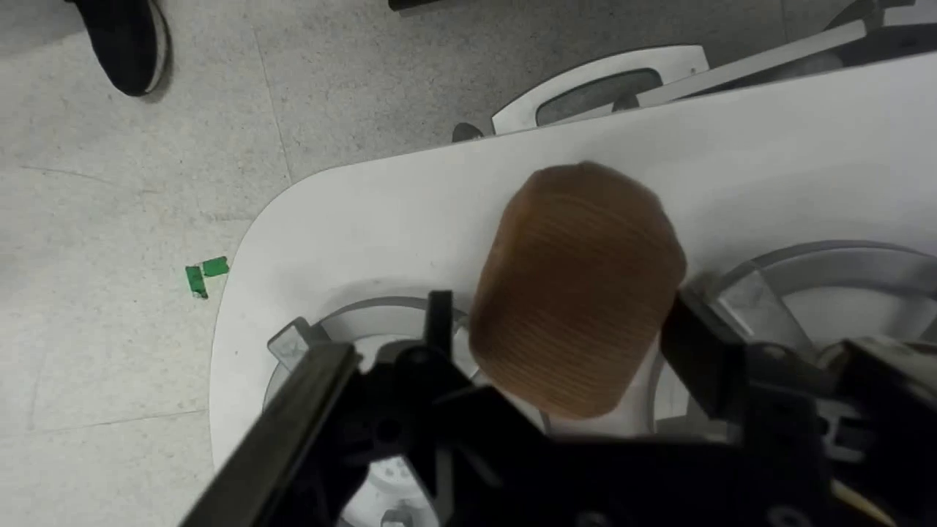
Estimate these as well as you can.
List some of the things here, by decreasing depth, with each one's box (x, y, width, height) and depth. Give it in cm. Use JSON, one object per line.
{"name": "green tape piece", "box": [185, 266, 23, 33], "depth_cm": 78.2}
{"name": "green tape piece", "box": [202, 256, 27, 21], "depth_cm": 77.2}
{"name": "black shoe", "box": [70, 0, 99, 97], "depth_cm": 69.2}
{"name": "white chair", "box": [492, 45, 217, 90], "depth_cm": 31.2}

